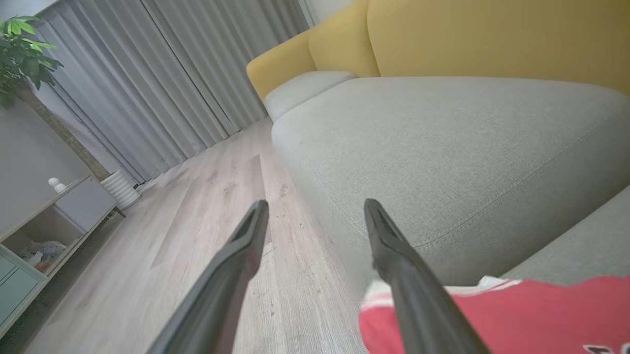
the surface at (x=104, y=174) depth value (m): 2.43
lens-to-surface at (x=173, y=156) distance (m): 3.15
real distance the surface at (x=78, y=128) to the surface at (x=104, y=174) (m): 0.79
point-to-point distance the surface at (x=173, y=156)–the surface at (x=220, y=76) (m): 1.21
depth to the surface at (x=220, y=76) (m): 2.92
